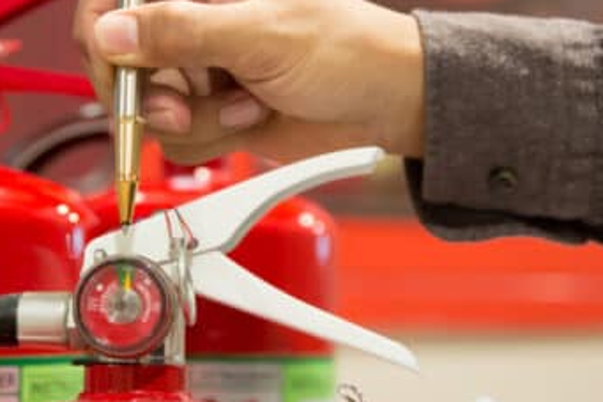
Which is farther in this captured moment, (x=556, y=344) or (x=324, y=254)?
(x=556, y=344)

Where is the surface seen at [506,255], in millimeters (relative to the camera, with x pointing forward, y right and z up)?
(1259, 231, -62)

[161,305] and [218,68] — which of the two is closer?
[161,305]

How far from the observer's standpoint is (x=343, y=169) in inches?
15.4

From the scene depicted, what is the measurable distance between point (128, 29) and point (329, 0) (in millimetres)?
141

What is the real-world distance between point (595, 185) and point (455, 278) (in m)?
0.64

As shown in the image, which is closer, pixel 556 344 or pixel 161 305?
pixel 161 305

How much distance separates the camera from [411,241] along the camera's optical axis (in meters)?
1.21

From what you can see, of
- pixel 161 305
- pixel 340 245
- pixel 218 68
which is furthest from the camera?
pixel 340 245

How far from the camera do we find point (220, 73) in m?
0.59

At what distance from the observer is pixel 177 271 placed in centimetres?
39

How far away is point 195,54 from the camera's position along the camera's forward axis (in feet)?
1.61

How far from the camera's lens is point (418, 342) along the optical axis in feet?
3.97

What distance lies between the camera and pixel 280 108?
0.58 meters

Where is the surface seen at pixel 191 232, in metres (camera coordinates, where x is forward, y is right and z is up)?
(0.40, -0.04, -0.01)

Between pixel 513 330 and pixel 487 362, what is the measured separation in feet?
0.16

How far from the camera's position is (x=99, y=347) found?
39cm

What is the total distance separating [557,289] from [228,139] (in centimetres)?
76

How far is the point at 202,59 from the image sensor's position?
499mm

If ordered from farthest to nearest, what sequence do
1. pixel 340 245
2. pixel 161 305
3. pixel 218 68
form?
pixel 340 245 → pixel 218 68 → pixel 161 305

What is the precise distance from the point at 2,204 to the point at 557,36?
0.30 metres

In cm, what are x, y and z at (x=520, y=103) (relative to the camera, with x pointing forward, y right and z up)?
(58, 11, 5)

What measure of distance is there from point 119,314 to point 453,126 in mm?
252
